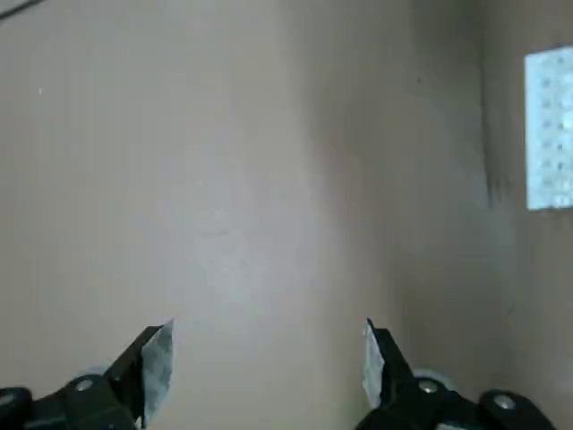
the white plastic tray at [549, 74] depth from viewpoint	47.7 cm
